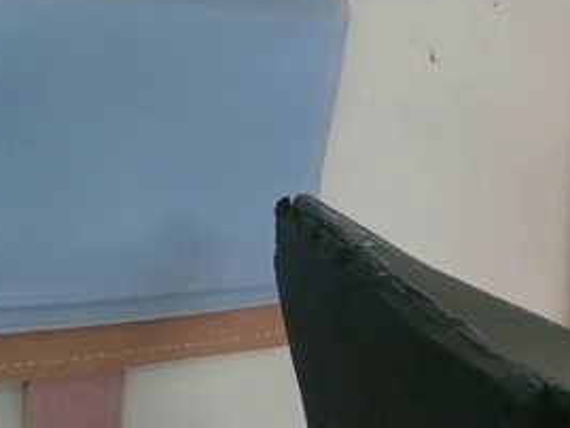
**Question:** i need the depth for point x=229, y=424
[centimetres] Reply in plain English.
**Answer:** Roughly 20.7 cm.

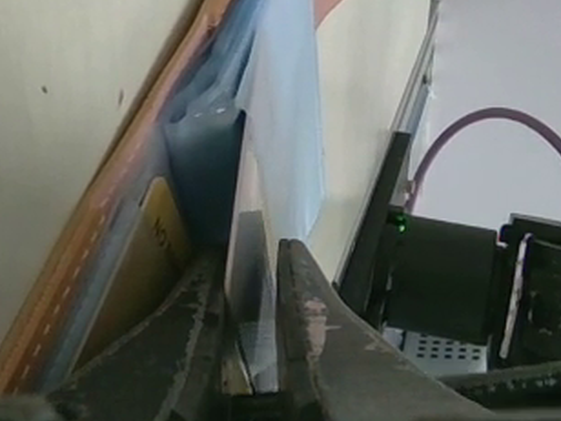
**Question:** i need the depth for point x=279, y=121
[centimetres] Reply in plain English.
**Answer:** Roughly 16.2 cm.

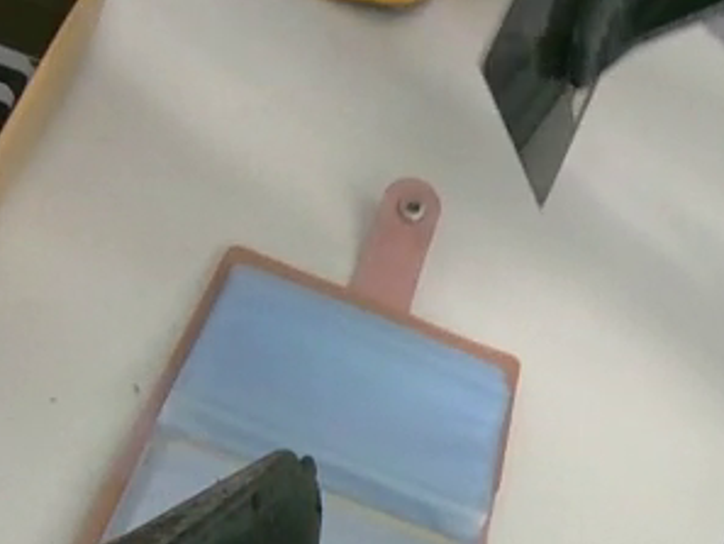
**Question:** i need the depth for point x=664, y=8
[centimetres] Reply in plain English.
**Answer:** Roughly 26.0 cm.

